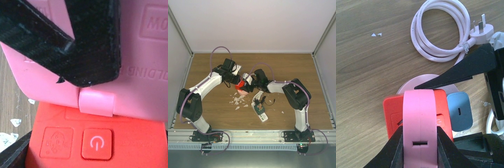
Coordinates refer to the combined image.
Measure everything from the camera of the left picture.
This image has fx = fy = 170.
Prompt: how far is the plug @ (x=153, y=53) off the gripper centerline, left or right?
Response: 0.6 inches to the right to line up with the plug @ (x=153, y=53).

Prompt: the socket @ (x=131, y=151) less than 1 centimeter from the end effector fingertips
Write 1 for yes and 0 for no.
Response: 0

